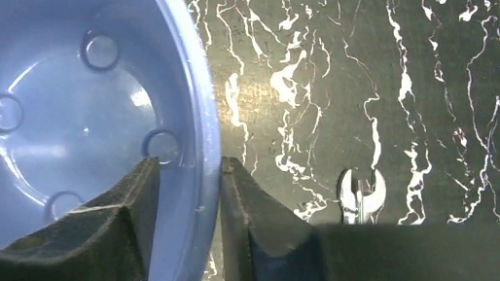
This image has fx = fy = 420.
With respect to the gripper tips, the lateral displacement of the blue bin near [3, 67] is 94 millimeters to the left.
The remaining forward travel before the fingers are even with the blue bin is 72 millimeters.
